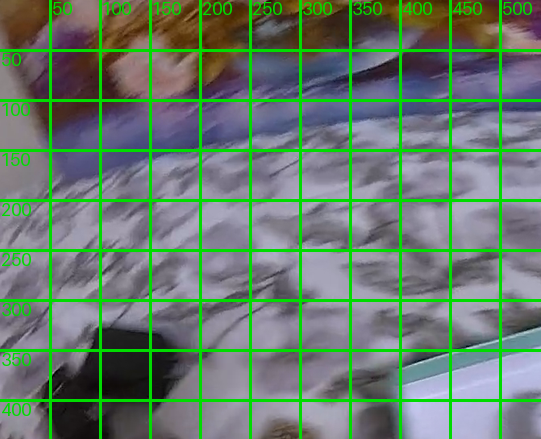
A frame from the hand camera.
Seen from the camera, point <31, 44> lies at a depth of 0.459m.
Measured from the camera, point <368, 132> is 0.441m away.
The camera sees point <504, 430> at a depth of 0.205m.
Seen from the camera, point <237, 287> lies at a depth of 0.333m.
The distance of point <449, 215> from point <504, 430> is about 0.164m.
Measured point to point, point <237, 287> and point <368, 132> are 0.198m apart.
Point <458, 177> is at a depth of 0.363m.
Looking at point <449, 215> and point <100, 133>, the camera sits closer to point <449, 215>.
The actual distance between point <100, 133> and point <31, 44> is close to 0.131m.
